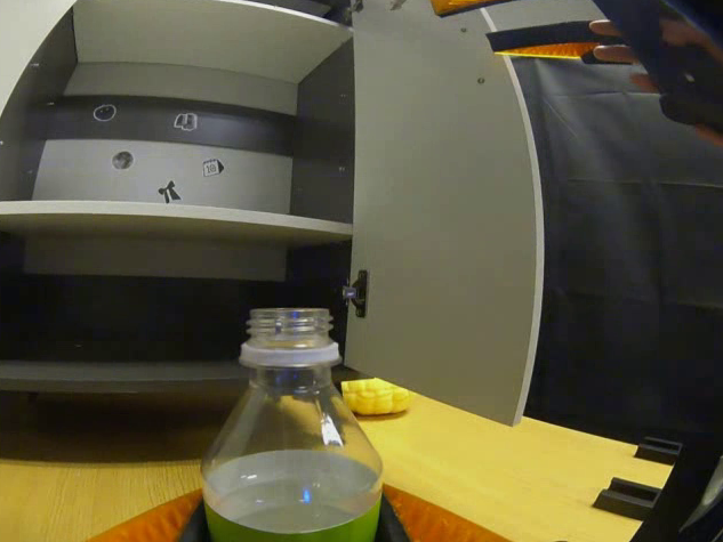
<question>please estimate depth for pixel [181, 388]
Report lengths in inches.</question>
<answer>13.2 inches.</answer>
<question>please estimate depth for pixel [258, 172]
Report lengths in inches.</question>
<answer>26.7 inches.</answer>
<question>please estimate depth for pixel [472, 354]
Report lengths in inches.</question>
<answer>12.2 inches.</answer>
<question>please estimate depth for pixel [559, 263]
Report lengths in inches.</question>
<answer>45.7 inches.</answer>
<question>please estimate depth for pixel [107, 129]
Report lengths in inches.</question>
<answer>20.2 inches.</answer>
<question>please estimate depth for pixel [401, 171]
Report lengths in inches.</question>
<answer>16.1 inches.</answer>
